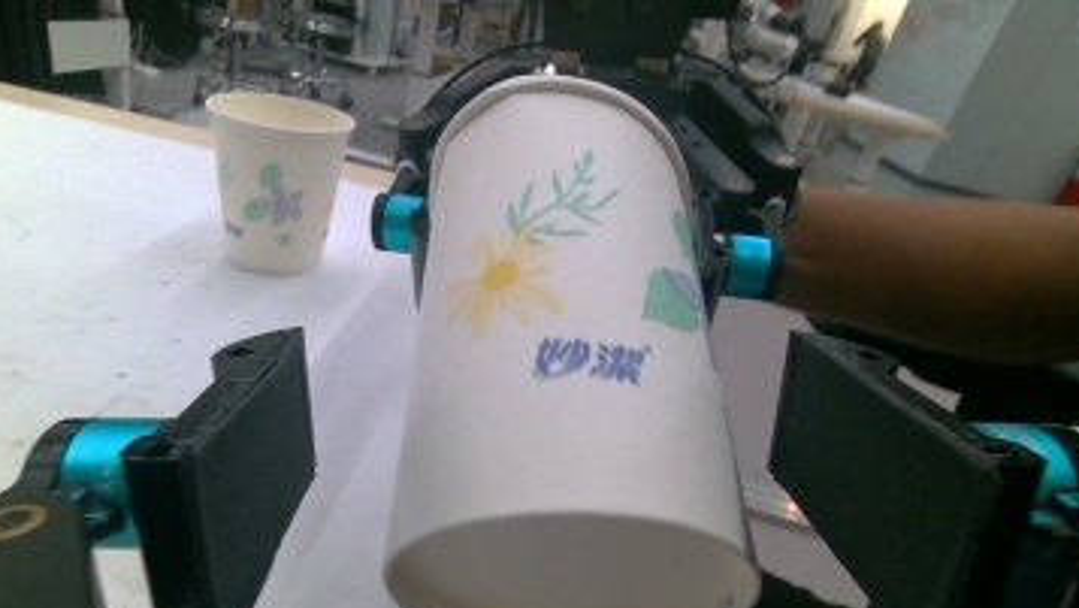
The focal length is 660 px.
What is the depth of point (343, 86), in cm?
357.3
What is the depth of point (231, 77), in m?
3.23
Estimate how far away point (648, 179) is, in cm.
12.8
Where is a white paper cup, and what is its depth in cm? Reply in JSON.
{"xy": [282, 134], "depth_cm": 31.1}
